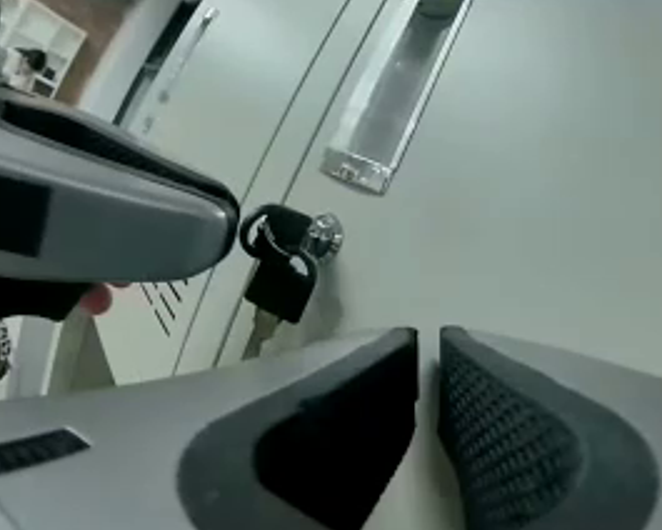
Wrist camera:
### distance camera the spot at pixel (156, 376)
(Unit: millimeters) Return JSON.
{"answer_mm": 244}

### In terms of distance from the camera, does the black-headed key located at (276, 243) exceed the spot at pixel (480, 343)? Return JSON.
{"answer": true}

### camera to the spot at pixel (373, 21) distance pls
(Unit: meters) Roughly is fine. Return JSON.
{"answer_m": 0.17}

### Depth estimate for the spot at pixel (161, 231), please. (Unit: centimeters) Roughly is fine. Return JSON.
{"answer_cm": 11}

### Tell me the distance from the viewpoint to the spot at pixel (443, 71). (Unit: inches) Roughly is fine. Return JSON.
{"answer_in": 5}

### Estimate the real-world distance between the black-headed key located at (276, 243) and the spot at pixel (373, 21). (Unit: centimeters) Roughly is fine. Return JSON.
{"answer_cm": 12}

